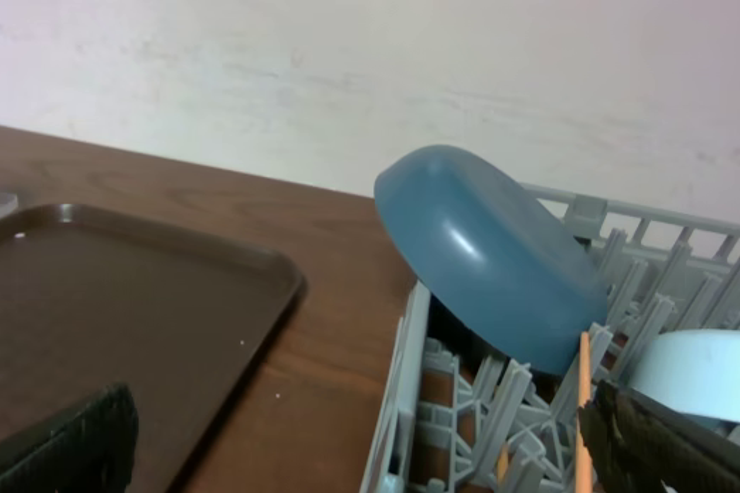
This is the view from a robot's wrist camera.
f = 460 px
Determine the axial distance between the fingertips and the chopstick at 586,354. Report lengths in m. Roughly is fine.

0.15 m

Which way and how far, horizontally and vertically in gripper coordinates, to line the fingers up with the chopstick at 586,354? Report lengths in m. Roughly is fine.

right 0.13 m and down 0.09 m

